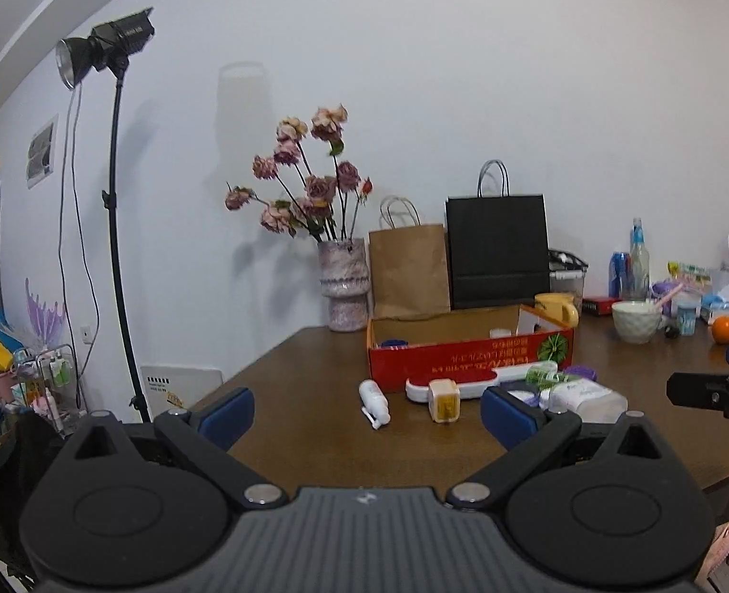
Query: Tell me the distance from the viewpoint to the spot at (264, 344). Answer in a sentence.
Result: Relative to the camera, the spot at (264, 344) sits at a depth of 110.9 centimetres.
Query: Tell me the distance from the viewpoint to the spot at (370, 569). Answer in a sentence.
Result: Relative to the camera, the spot at (370, 569) sits at a depth of 4.0 centimetres.
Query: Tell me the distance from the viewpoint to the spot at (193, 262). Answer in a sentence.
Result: Relative to the camera, the spot at (193, 262) sits at a depth of 111.5 centimetres.
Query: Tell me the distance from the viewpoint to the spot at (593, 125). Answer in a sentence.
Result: Relative to the camera, the spot at (593, 125) sits at a depth of 81.5 centimetres.
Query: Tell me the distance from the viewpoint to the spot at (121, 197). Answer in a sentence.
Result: Relative to the camera, the spot at (121, 197) sits at a depth of 114.5 centimetres.
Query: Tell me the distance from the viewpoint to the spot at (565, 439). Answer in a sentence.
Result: Relative to the camera, the spot at (565, 439) sits at a depth of 7.6 centimetres.
